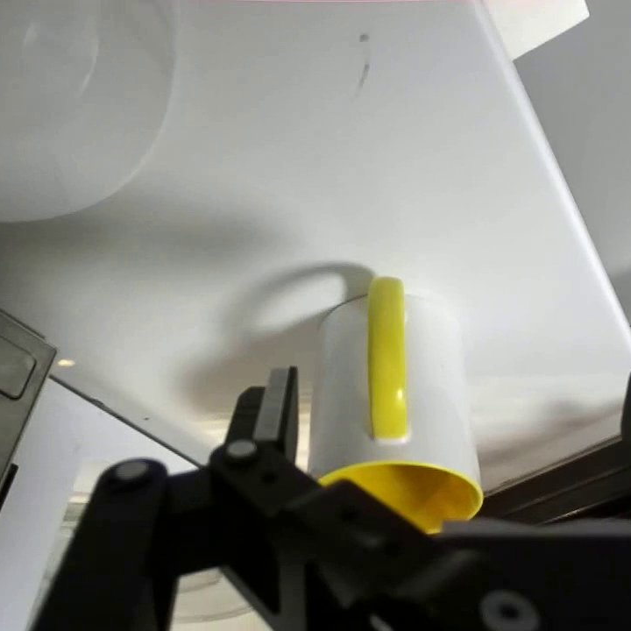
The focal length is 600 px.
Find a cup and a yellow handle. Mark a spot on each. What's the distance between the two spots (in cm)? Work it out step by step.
Cup: pixel (389, 410), depth ~ 24.0 cm
Yellow handle: pixel (386, 290), depth ~ 26.3 cm
Offset in the image plane ~ 4.9 cm
Depth offset = 26.3 - 24.0 = 2.3 cm
Straight-line distance = sqrt(offset in the image plane**2 + depth offset**2) = sqrt(4.9**2 + 2.3**2) = 5.4 cm
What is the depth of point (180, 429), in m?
0.42
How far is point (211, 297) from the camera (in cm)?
31.5
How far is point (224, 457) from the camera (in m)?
0.11
